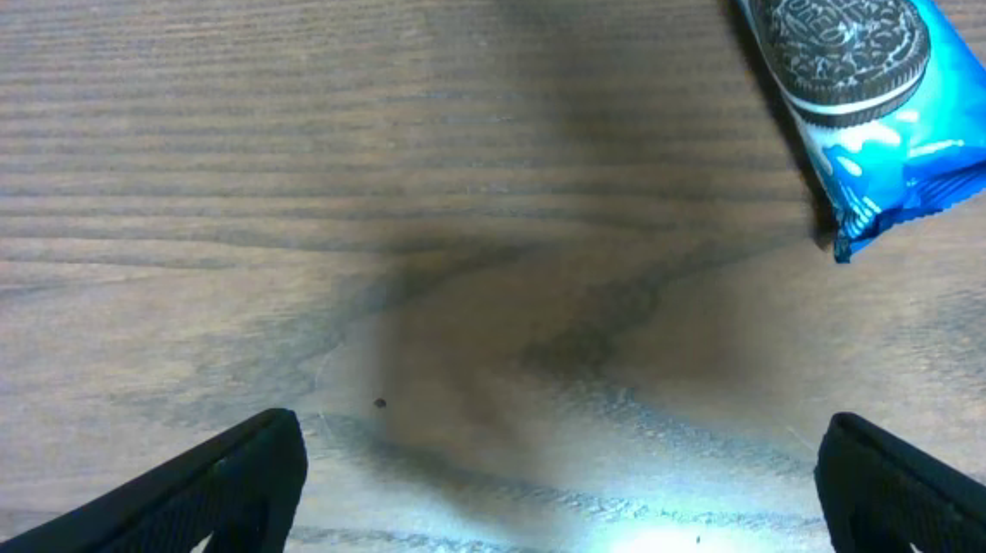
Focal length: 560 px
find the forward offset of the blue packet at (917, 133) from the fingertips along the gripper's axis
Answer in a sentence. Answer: To be level with the blue packet at (917, 133), the gripper must still advance 2.2 in.
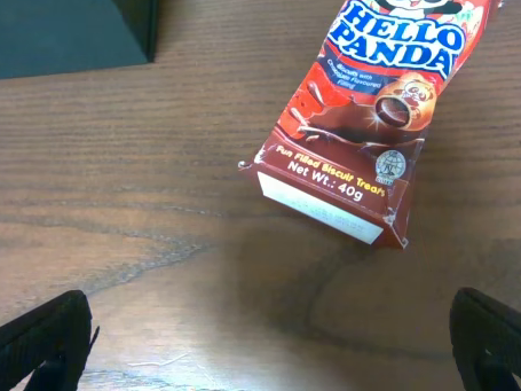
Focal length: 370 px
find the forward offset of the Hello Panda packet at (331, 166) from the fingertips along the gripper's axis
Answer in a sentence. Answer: To be level with the Hello Panda packet at (331, 166), the gripper must still advance 2.3 in.
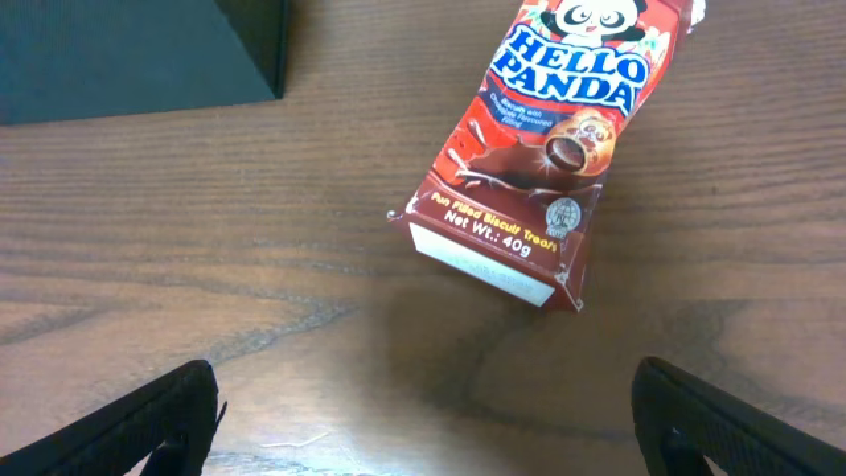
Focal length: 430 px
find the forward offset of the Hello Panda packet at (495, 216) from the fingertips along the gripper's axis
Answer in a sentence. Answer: To be level with the Hello Panda packet at (495, 216), the gripper must still advance 2.3 in.
